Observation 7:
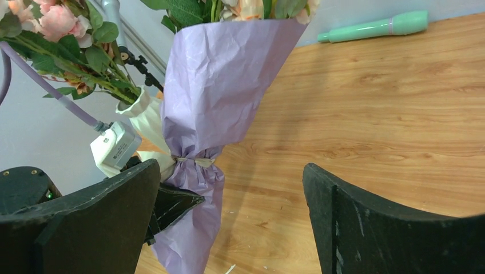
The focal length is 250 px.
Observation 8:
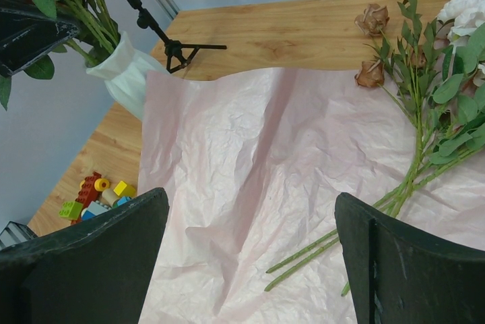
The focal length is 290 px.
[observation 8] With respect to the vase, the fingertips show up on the right side of the frame.
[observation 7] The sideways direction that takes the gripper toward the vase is left.
